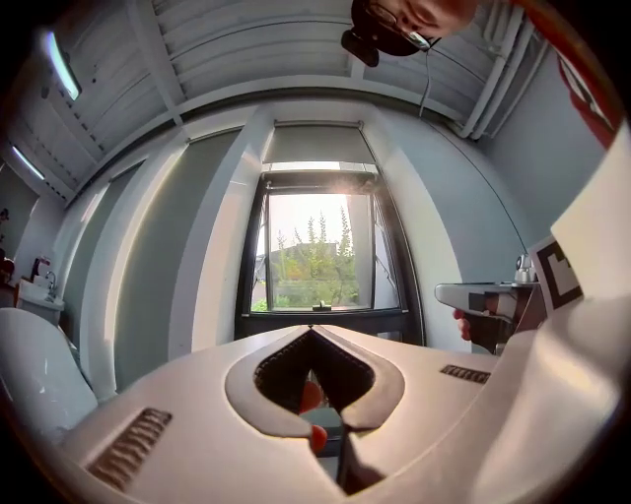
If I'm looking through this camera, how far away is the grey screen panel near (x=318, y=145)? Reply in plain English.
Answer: 35.7 inches, roughly.
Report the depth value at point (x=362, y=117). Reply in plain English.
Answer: I'd estimate 38.2 inches.
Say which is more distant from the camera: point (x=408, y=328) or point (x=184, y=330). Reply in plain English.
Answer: Point (x=408, y=328) is deeper.
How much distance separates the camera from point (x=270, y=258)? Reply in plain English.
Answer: The depth is 35.6 inches.
